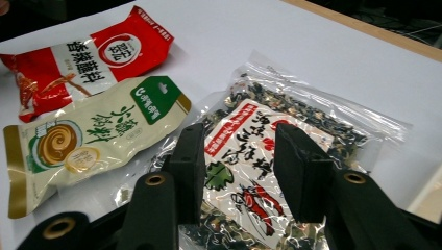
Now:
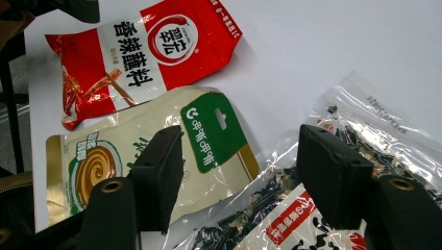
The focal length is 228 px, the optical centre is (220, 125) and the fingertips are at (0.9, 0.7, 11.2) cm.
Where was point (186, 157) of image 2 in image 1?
[138, 119]
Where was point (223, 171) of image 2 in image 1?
[167, 117]
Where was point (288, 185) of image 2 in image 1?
[217, 120]
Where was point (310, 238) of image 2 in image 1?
[235, 146]
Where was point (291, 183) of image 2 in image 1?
[219, 118]
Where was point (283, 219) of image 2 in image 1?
[216, 139]
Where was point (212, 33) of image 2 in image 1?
[151, 42]
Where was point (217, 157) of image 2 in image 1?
[162, 111]
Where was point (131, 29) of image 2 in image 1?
[83, 47]
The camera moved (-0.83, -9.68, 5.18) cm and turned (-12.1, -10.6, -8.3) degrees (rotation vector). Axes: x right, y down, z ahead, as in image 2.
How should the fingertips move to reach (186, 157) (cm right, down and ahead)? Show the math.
Same point in image 1: (138, 119)
Lens distortion: small
With the camera's turn undone = (138, 119) rotated by (12.1, 10.6, 8.3) degrees = (186, 63)
Parallax in y = 63 - 157 = -94 px
Pixels from centre = 63 - 125 = -62 px
Depth = (focal length · move down - pixels from centre · move ahead) / parallax = (228 · (-9.68) - (-62) · 5.18) / (-94) = (-2207.04 - (-321.16)) / (-94) = -1885.88 / (-94) = 20.1 cm
Right of the camera = (x - centre x) · depth / focal length = (186 - 220) · 20.1 / 228 = -3.0 cm
Down from the camera = (y - centre y) · depth / focal length = (157 - 125) · 20.1 / 228 = 2.8 cm
From the fingertips = (right, down, depth) - fingertips = (-3.0, 2.8, 20.1) - (0.9, 0.7, 11.2) = (-3.9, 2.1, 8.9) cm
Would closing now pinch that exact spot? no
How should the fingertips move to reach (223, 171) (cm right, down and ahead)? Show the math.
Same point in image 1: (167, 117)
Lens distortion: small
With the camera's turn undone = (167, 117) rotated by (12.1, 10.6, 8.3) degrees = (214, 64)
Parallax in y = 64 - 171 = -107 px
Pixels from centre = 64 - 125 = -61 px
Depth = (focal length · move down - pixels from centre · move ahead) / parallax = (228 · (-9.68) - (-61) · 5.18) / (-107) = (-2207.04 - (-315.98)) / (-107) = -1891.06 / (-107) = 17.7 cm
Right of the camera = (x - centre x) · depth / focal length = (223 - 220) · 17.7 / 228 = 0.2 cm
Down from the camera = (y - centre y) · depth / focal length = (171 - 125) · 17.7 / 228 = 3.6 cm
From the fingertips = (right, down, depth) - fingertips = (0.2, 3.6, 17.7) - (0.9, 0.7, 11.2) = (-0.7, 2.9, 6.5) cm
Would closing now pinch that exact spot? no
